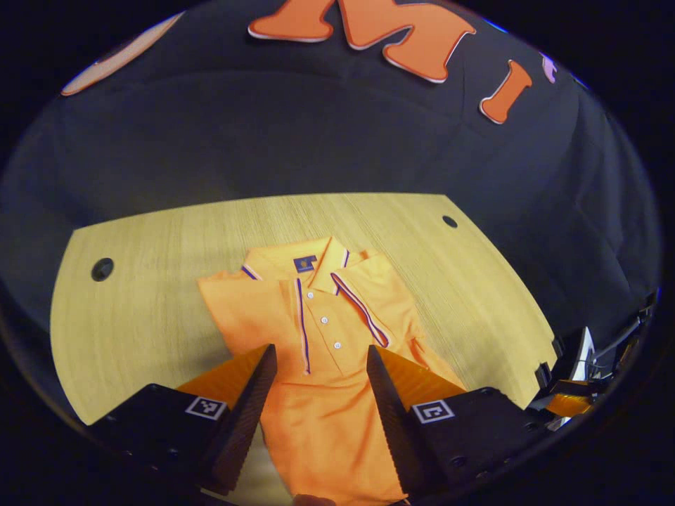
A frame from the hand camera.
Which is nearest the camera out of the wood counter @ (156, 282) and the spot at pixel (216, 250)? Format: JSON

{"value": "wood counter @ (156, 282)"}

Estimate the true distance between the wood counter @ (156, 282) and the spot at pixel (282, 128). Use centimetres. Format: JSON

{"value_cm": 36.5}

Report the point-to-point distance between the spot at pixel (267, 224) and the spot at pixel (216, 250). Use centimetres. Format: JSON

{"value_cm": 12.1}

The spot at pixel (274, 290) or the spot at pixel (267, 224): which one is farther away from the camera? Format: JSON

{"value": "spot at pixel (267, 224)"}

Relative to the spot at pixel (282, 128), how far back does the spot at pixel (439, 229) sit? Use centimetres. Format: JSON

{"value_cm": 23.5}

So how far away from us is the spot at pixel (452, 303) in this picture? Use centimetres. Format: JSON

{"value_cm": 39.6}

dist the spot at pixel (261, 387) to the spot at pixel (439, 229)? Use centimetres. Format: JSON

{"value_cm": 59.1}

